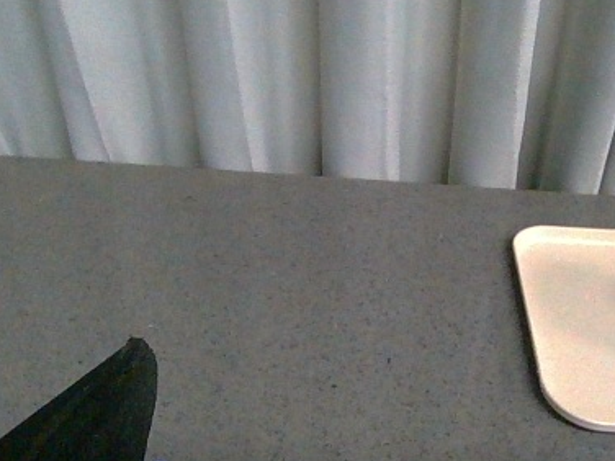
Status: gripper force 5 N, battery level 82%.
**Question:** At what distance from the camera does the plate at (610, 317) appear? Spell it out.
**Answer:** forty-seven centimetres

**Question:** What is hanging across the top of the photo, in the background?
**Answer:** It is a pale grey curtain with vertical folds.

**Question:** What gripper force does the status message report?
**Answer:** The reported gripper force is 5 N.

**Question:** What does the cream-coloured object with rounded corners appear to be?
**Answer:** It appears to be a shallow tray, only partly in view.

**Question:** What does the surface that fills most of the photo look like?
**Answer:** It is a flat, dark grey surface with fine speckles.

